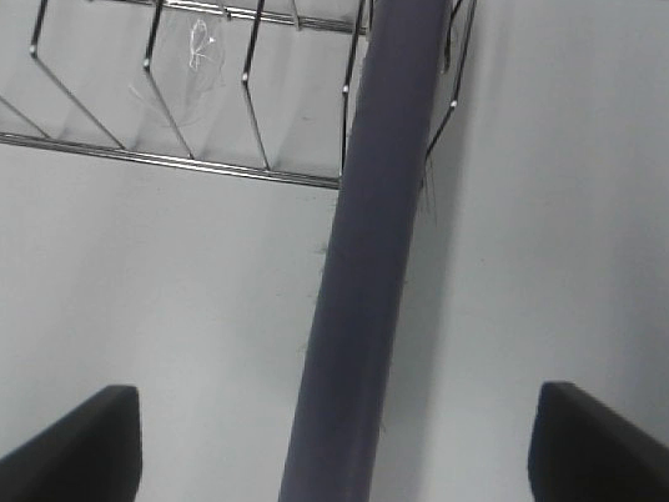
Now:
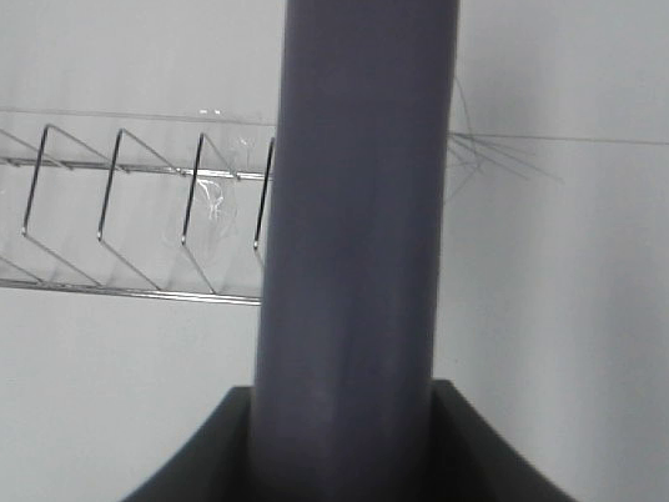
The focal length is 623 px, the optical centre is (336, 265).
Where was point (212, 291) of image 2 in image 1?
[190, 155]
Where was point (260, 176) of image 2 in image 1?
[253, 13]
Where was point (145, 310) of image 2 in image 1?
[105, 173]
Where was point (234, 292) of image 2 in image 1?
[216, 159]
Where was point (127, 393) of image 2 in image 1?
[80, 272]
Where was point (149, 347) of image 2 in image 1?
[108, 219]
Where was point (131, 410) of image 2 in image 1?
[84, 292]
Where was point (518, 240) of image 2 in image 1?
[571, 121]
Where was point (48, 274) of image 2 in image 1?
out of view
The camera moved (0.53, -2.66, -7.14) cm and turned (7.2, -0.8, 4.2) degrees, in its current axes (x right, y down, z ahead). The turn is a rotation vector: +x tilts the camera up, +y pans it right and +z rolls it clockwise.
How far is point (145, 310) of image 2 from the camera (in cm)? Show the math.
Same point in image 1: (105, 173)
Lens distortion: small
Without the rotation = (105, 173) rotated by (-7.2, 0.8, -4.2) degrees = (114, 269)
Disparity in y = 269 − 310 = -41 px
Pixels from centre = 269 − 265 = 4 px
Depth = (focal length × move down − pixels from centre × move ahead) / disparity = (623 × (-2.66) − 4 × (-7.14)) / (-41) = (-1657.18 − (-28.56)) / (-41) = -1628.62 / (-41) = 39.7 cm
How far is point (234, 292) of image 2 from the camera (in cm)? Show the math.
Same point in image 1: (216, 159)
Lens distortion: small
Without the rotation = (216, 159) rotated by (-7.2, 0.8, -4.2) degrees = (222, 247)
Disparity in y = 247 − 292 = -45 px
Pixels from centre = 247 − 265 = -18 px
Depth = (focal length × move down − pixels from centre × move ahead) / disparity = (623 × (-2.66) − (-18) × (-7.14)) / (-45) = (-1657.18 − 128.52) / (-45) = -1785.7 / (-45) = 39.7 cm
